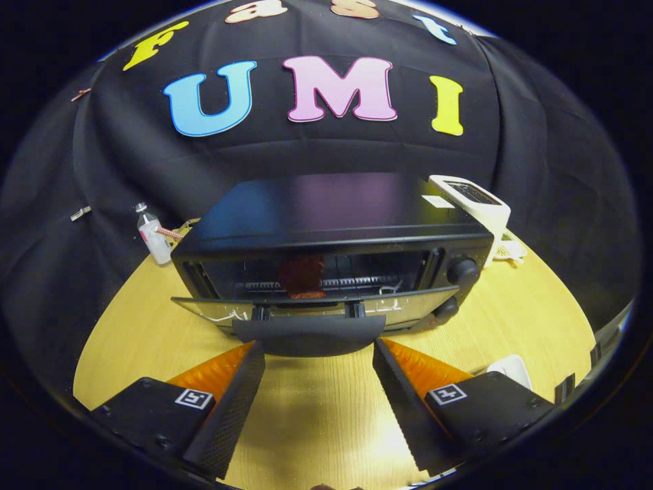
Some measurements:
Is it the case that the black toaster oven at pixel [335, 224] is closer to the camera than the round wooden table at pixel [145, 340]?
yes
Tell me the distance between the camera and the spot at [475, 183]. Report lengths in centimeters.
78.8cm
What's the z-distance of the spot at [155, 150] from the camera, in centimeters?
51.0cm
I'd like the distance from the camera to the spot at [260, 190]. Report lengths in centimeters.
31.0cm
Tell me if the spot at [274, 290] is nearer to the camera than 50cm.
yes
